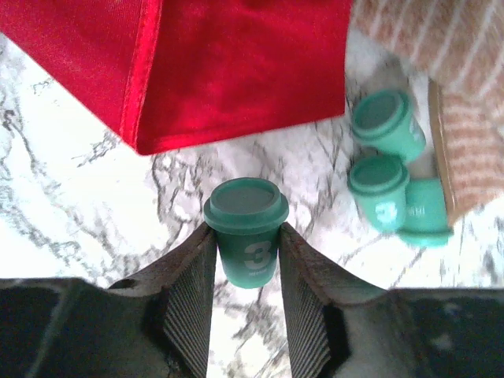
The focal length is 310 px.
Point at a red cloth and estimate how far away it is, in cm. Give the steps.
Position in the image: (177, 74)
Opposite edges: (54, 77), (343, 77)
Apparent size = 343 - 54 = 289 px
True size ≈ 14.9 cm
Distance = focal length · true size / apparent size = 310 · 14.9 / 289 = 16.0 cm
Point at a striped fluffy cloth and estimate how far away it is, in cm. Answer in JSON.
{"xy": [452, 38], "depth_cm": 15.4}
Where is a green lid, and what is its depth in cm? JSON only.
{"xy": [244, 206], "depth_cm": 12.7}
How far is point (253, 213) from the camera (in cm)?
12.2
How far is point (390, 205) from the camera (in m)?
0.184
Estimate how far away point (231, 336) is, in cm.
20.8
